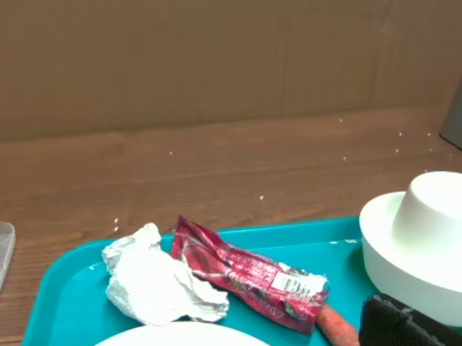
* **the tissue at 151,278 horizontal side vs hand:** left
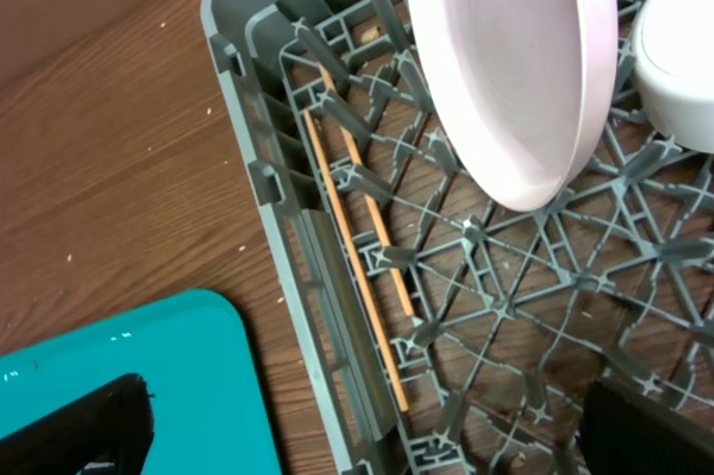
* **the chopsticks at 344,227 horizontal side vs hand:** left
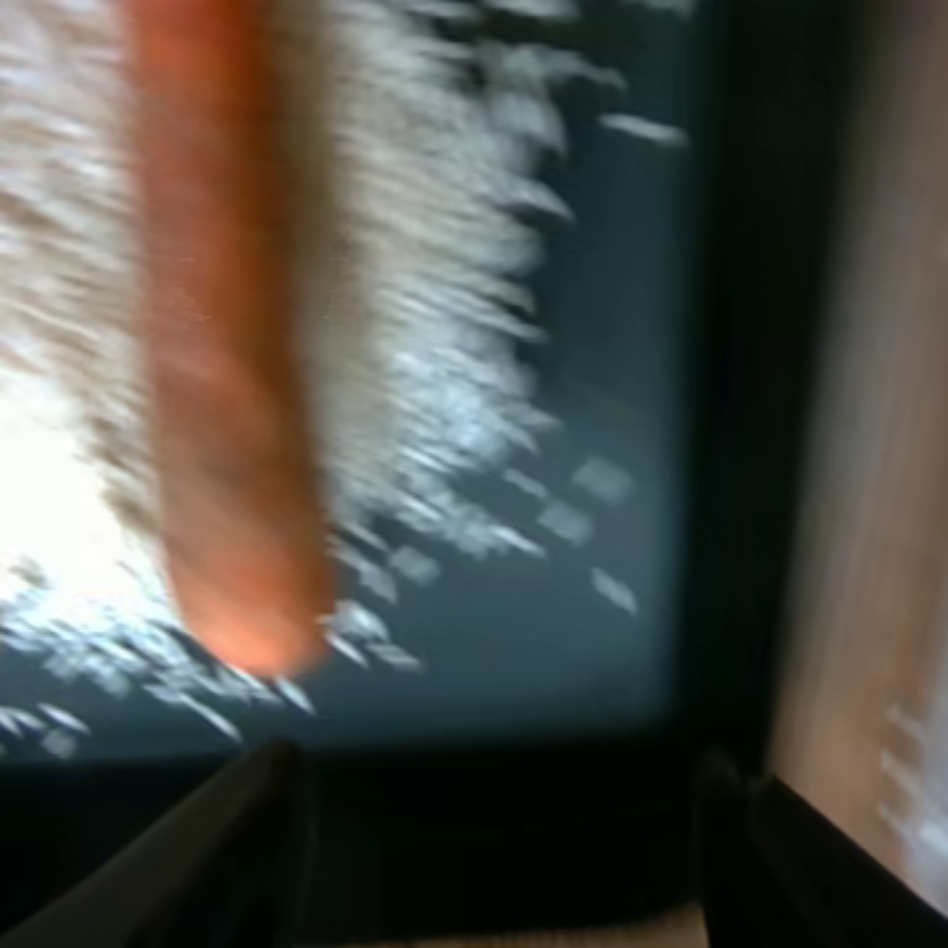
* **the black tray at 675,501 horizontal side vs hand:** right
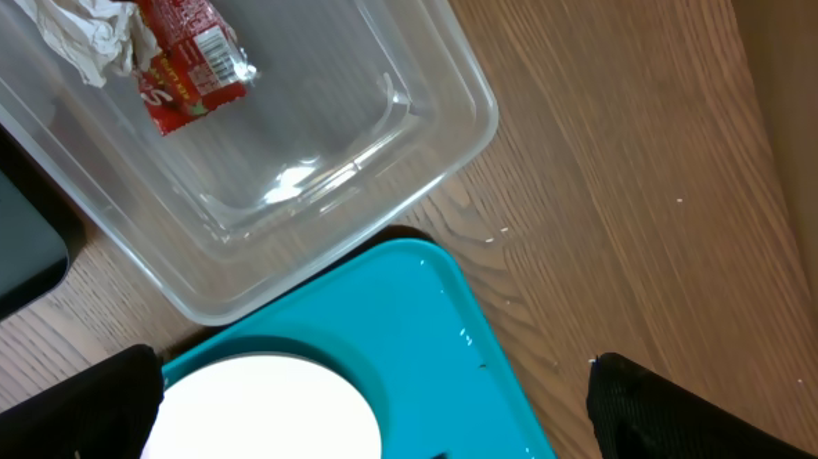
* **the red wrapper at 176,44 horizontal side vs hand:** left
